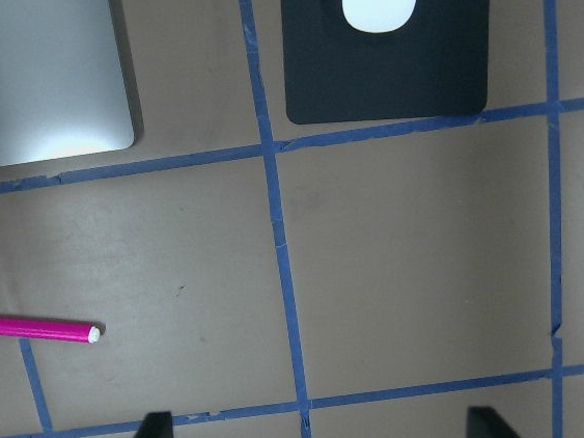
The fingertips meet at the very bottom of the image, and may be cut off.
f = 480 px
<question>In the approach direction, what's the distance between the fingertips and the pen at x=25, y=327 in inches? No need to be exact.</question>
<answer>10</answer>
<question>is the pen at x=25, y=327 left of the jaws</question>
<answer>yes</answer>
